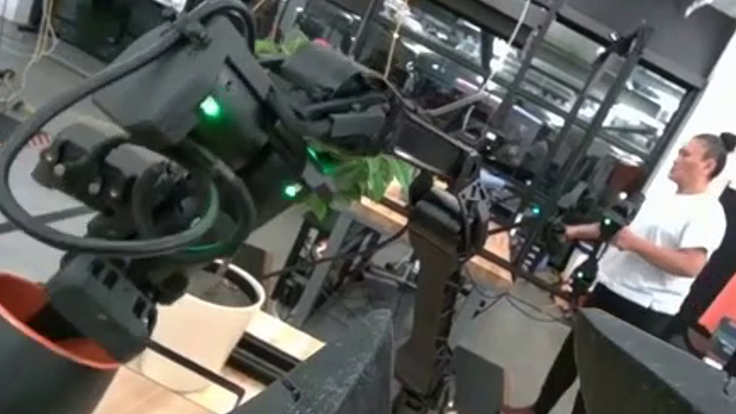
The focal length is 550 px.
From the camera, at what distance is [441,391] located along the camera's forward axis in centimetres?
76.9

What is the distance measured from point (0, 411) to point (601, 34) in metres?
5.09

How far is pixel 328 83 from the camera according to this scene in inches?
15.18

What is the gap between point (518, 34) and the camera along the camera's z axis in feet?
15.50

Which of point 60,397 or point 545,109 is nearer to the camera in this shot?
point 60,397

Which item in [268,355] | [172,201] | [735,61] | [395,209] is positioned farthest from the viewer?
[735,61]

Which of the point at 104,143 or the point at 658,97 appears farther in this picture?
the point at 658,97

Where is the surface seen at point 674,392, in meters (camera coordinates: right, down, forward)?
(0.039, 0.024, 0.065)

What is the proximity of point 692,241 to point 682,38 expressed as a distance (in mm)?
3248

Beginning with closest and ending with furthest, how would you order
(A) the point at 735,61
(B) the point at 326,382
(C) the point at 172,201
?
(B) the point at 326,382 → (C) the point at 172,201 → (A) the point at 735,61

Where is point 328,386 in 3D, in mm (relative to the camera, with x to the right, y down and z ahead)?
(-5, 23, 72)

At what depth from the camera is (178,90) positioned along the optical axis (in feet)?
0.98

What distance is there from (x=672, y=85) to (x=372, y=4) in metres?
2.77

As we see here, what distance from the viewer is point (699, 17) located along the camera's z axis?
4.58 metres

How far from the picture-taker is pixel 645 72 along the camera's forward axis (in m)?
4.76

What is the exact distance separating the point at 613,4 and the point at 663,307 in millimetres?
3365

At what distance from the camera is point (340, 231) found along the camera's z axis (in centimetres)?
245.5

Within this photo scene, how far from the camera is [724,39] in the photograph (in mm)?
4573

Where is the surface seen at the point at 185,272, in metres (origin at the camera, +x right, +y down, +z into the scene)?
(-0.114, 0.042, 0.362)

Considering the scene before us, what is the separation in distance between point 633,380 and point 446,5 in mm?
5061

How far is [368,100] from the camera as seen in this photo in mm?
393

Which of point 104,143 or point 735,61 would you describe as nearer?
point 104,143

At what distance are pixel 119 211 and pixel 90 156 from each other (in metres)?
0.04
